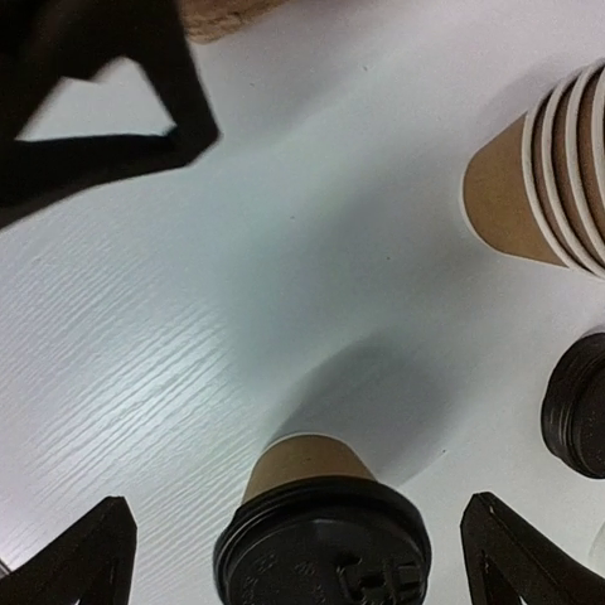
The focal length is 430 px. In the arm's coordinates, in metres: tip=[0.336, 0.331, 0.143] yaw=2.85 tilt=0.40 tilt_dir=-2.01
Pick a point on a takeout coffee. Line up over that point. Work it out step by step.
Takeout coffee: at (323, 543)
Going straight down, the gripper lands at: (282, 382)
Error right in the image: about 0.009 m
Error up in the image: about -0.030 m
Image right, in the arm's axes = (cos(yaw), sin(yaw)) = (cos(2.85), sin(2.85)) = (-0.958, 0.287)
Image up, in the arm's axes = (-sin(yaw), cos(yaw)) = (-0.287, -0.958)
Move = error right * image right + error up * image up = 0.009 * (-0.958, 0.287) + (-0.030) * (-0.287, -0.958) = (0.000, 0.031) m
New position = tip + move = (0.336, 0.331) + (0.000, 0.031) = (0.336, 0.362) m
Length of the move = sqrt(0.000^2 + 0.031^2) = 0.031 m
Lined up already (within 0.02 m)? 0.031 >= 0.02, so no
